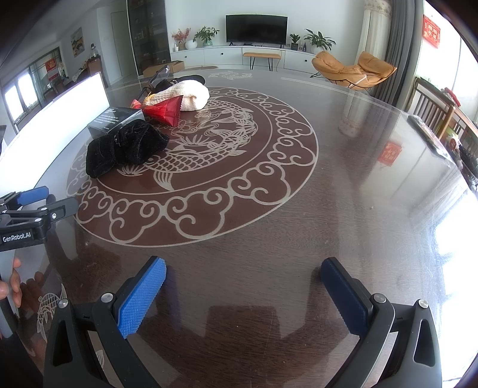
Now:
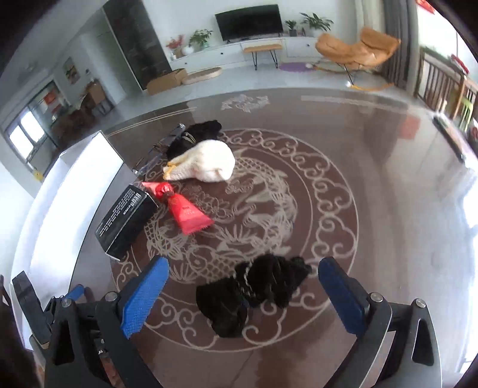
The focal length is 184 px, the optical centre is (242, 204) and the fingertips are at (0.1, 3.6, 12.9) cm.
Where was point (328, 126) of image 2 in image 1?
[299, 94]
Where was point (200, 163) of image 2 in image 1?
[179, 89]
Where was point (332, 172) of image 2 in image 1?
[295, 115]
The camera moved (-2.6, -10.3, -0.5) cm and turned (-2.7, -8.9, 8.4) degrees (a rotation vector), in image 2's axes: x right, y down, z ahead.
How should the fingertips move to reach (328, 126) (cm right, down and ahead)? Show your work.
Same point in image 1: (299, 94)
Lens distortion: too large to triangulate
Depth ≈ 25.8 cm
Right of the camera ≈ 14.1 cm
Down from the camera ≈ -12.9 cm
From the fingertips = (right, down, depth) − fingertips = (14.1, -12.9, 25.8) − (0.1, 3.6, 12.9) = (14.0, -16.5, 12.9) cm
If I closed now, would that point be between the fingertips? no
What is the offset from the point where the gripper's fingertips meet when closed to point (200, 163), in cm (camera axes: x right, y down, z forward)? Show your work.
Same point in image 1: (179, 89)
Lens distortion: too large to triangulate
Depth ≈ 20.8 cm
Right of the camera ≈ -4.9 cm
Down from the camera ≈ -4.8 cm
From the fingertips = (right, down, depth) − fingertips = (-4.9, -4.8, 20.8) − (0.1, 3.6, 12.9) = (-5.0, -8.4, 7.9) cm
If I closed now, would that point be between the fingertips? no
